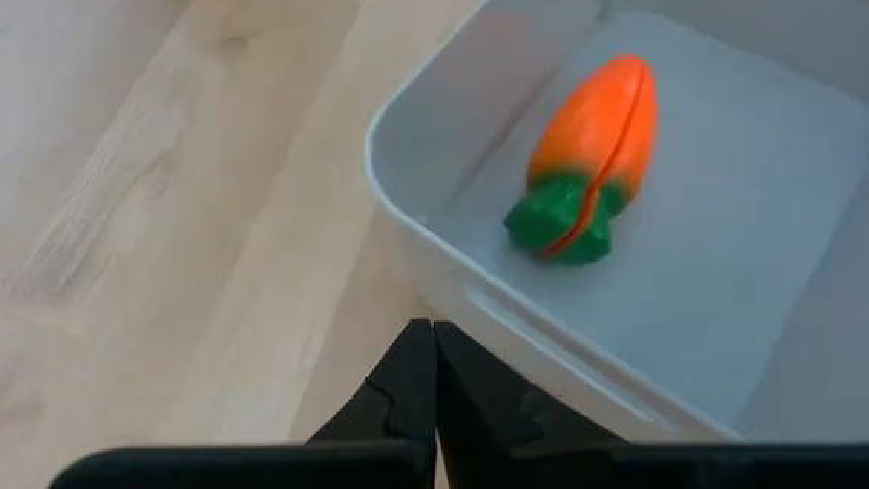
Measure the width of the orange toy carrot from the image. (Unit: millimeters) Tell me briefly. Answer: Maybe 39 mm.
What's the camera depth reading for the orange toy carrot (millimeters)? Answer in a sentence. Answer: It's roughly 173 mm from the lens.
how long the orange toy carrot is (millimeters)? Answer in a sentence. Answer: It's 84 mm long.
